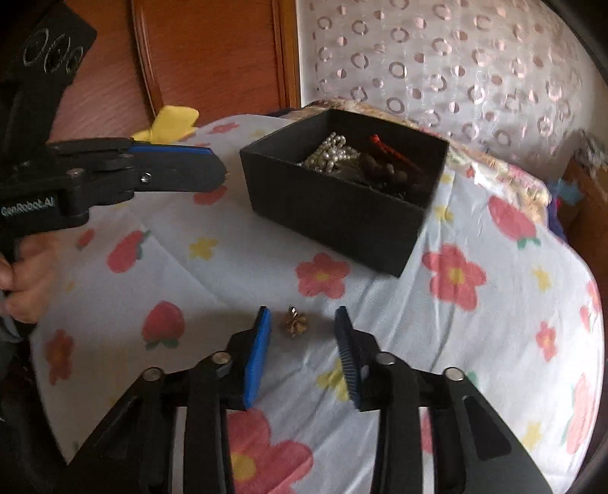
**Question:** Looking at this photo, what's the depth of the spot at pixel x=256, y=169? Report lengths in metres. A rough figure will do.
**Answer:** The spot at pixel x=256, y=169 lies at roughly 0.15 m from the camera.

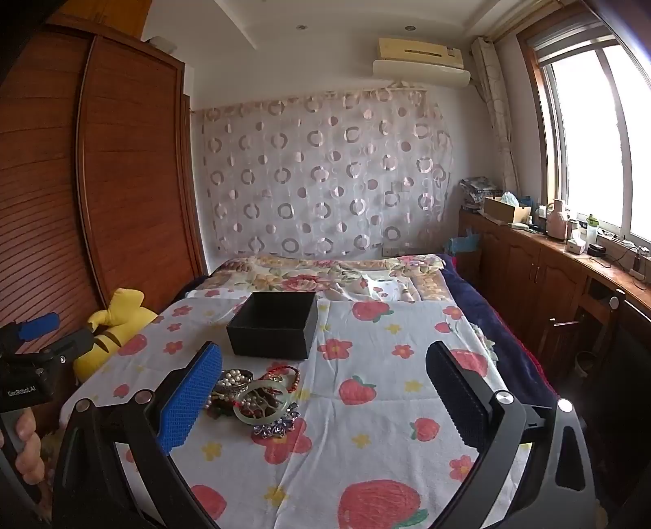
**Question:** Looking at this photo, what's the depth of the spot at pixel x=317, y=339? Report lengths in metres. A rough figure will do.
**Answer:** The spot at pixel x=317, y=339 lies at roughly 0.41 m from the camera.

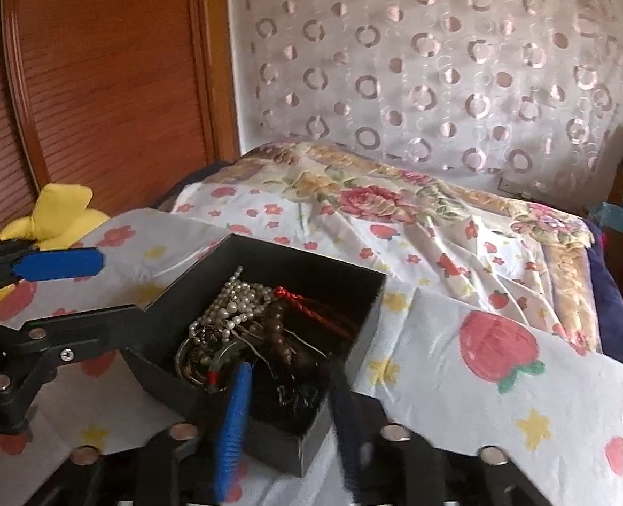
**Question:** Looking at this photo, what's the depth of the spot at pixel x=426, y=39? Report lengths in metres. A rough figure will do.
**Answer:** The spot at pixel x=426, y=39 lies at roughly 1.44 m from the camera.

